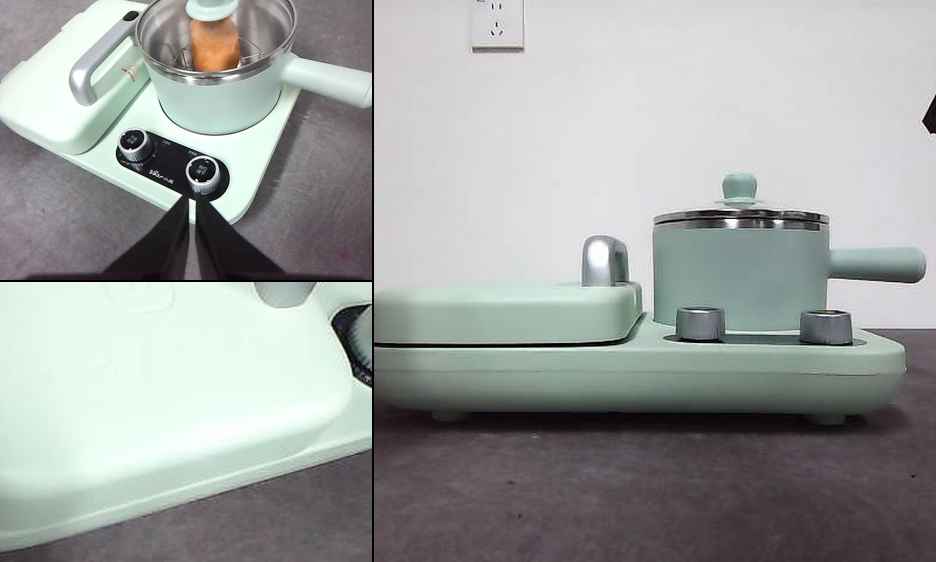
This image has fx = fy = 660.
camera depth of the flat green griddle cover at (13, 304) (mm)	227
distance from camera to the point at (94, 406) (mm)	220
the point at (350, 310) or the point at (253, 480) in front	point at (253, 480)
the point at (5, 532) depth value (mm)	223
the point at (197, 430) depth value (mm)	229
the point at (251, 504) z distance from camera (mm)	328
